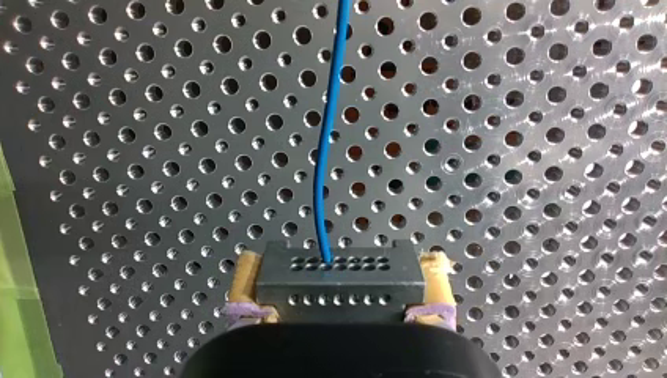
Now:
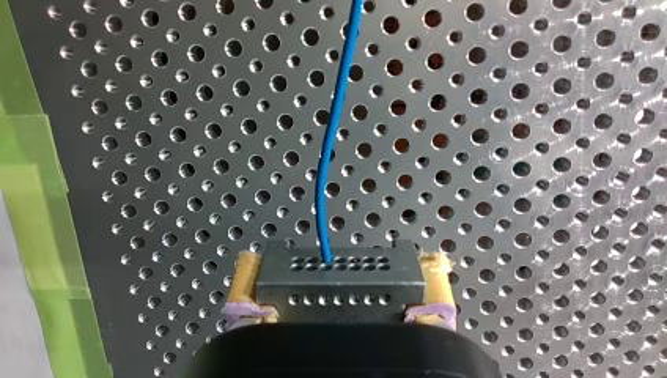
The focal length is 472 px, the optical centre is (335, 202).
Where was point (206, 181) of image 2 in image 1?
[158, 183]
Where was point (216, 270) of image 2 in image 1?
[167, 272]
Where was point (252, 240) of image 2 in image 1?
[203, 244]
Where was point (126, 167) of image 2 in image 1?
[73, 167]
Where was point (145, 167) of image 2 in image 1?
[93, 167]
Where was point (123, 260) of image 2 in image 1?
[73, 260]
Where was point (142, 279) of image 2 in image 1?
[92, 280]
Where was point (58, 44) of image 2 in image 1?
[3, 39]
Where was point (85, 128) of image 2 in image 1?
[31, 125]
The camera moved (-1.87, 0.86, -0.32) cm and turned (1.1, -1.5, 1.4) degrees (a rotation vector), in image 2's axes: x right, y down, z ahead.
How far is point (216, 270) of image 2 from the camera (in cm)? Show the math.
Match in image 1: (167, 272)
Lens distortion: small
With the camera's turn undone = (167, 272) rotated by (-1.1, 1.5, -1.4) degrees = (182, 285)
Parallax in x = 182 - 216 = -34 px
Pixels from centre = 182 - 335 = -153 px
Depth = (focal length * move right - pixels from centre * move ahead) / parallax = (472 * (-1.87) - (-153) * (-0.32)) / (-34) = (-882.64 - 48.96) / (-34) = -931.6 / (-34) = 27.4 cm
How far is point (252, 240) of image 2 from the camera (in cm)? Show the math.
Match in image 1: (203, 244)
Lens distortion: small
With the camera's turn undone = (203, 244) rotated by (-1.1, 1.5, -1.4) degrees = (217, 256)
Parallax in x = 217 - 252 = -35 px
Pixels from centre = 217 - 335 = -118 px
Depth = (focal length * move right - pixels from centre * move ahead) / parallax = (472 * (-1.87) - (-118) * (-0.32)) / (-35) = (-882.64 - 37.76) / (-35) = -920.4 / (-35) = 26.3 cm
